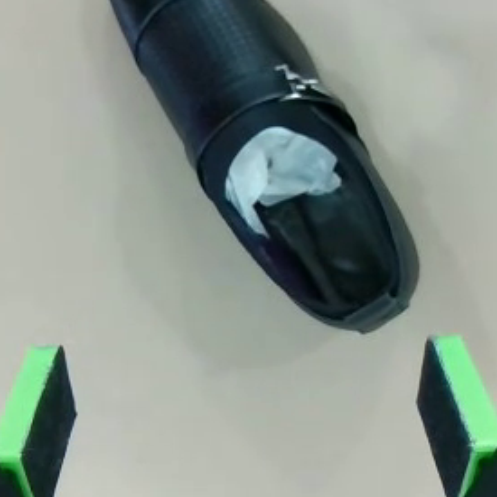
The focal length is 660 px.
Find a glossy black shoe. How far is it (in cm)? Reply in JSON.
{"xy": [230, 73], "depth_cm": 33.1}
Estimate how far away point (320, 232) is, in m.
0.36
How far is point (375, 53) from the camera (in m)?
0.39
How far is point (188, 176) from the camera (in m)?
0.41
